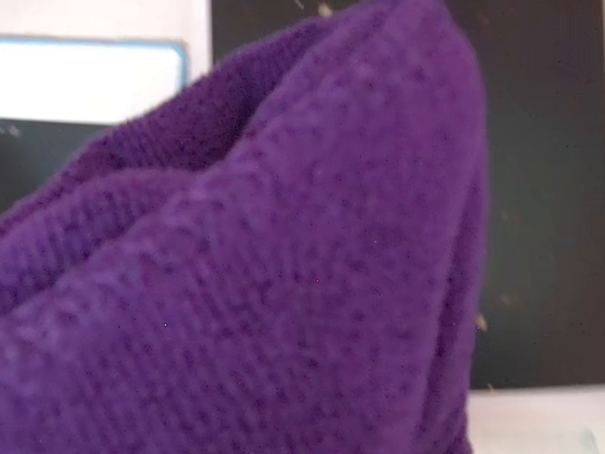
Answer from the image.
Operator: Estimate depth: the surface at (560, 352).
Robot: Approximately 196 mm.
Operator: Say the depth of the surface at (42, 128).
Robot: Approximately 192 mm.
Operator: Give the depth of the surface at (522, 292) relative to the camera.
Robot: Approximately 197 mm.
Operator: Find the depth of the surface at (47, 51).
Robot: Approximately 195 mm.
Operator: Let me know the depth of the surface at (495, 36).
Robot: Approximately 207 mm.
Operator: Quick one: depth of the surface at (514, 62)?
Robot: Approximately 207 mm.
Operator: Estimate the true distance between the surface at (495, 36) and the surface at (47, 51).
Robot: Approximately 169 mm.
Operator: In this picture, how far from the camera is the surface at (567, 91)?
Robot: Approximately 207 mm.
